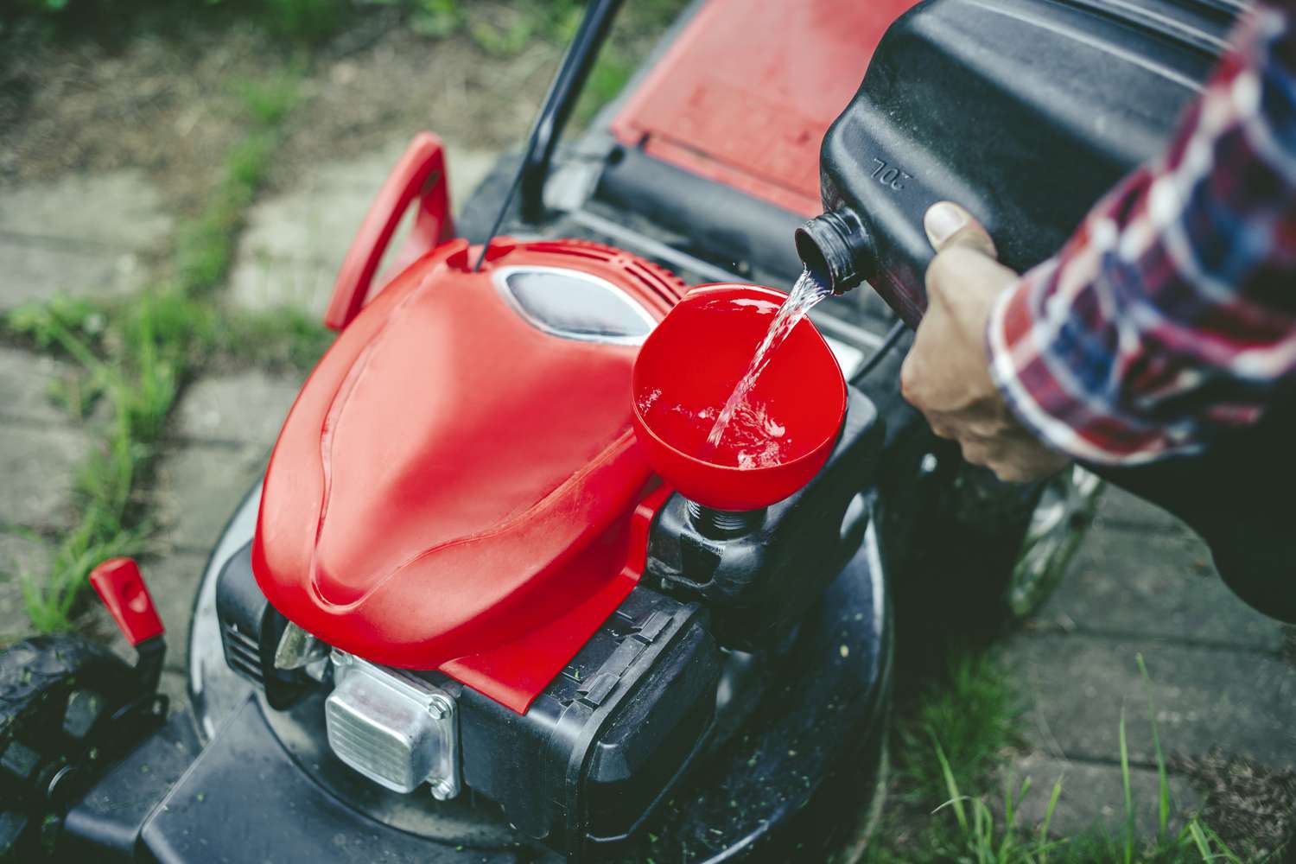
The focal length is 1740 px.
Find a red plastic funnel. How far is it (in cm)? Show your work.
Position in the image: (710, 378)
Endpoints: (687, 295), (783, 498)
Size in the image = sqrt((783 - 687)^2 + (498 - 295)^2) = 225 px
True size: about 11.7 cm
Depth = focal length * true size / size in the image = 1740 * 11.7 / 225 = 90.5 cm
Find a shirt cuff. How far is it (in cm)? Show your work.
Position in the image: (1055, 385)
Endpoints: (995, 302), (1117, 462)
Size in the image = sqrt((1117 - 995)^2 + (462 - 302)^2) = 201 px
True size: about 8.7 cm
Depth = focal length * true size / size in the image = 1740 * 8.7 / 201 = 75.3 cm
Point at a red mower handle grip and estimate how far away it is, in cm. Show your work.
Position in the image: (386, 220)
Endpoints: (329, 327), (443, 148)
Size in the image = sqrt((443 - 329)^2 + (327 - 148)^2) = 212 px
True size: about 14.0 cm
Depth = focal length * true size / size in the image = 1740 * 14.0 / 212 = 114.9 cm
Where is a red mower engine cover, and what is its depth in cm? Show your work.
Position in the image: (471, 465)
Endpoints: (370, 659), (587, 244)
Size in the image = sqrt((587 - 370)^2 + (659 - 244)^2) = 468 px
True size: about 25.4 cm
Depth = focal length * true size / size in the image = 1740 * 25.4 / 468 = 94.4 cm
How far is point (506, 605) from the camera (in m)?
0.905
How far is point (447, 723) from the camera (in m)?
0.935
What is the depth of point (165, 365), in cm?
151.5
